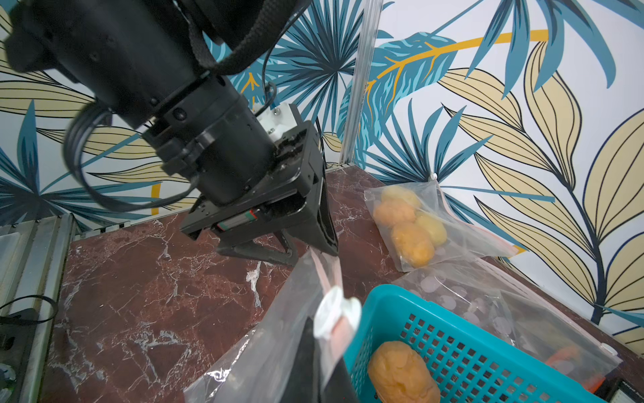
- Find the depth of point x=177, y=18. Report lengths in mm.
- 101 mm
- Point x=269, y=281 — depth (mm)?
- 385 mm
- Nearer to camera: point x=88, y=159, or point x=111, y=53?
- point x=111, y=53
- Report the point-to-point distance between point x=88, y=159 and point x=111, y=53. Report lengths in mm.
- 491 mm
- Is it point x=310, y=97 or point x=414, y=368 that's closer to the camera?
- point x=414, y=368
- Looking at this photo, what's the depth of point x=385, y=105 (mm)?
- 662 mm
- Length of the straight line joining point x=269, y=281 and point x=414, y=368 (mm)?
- 238 mm
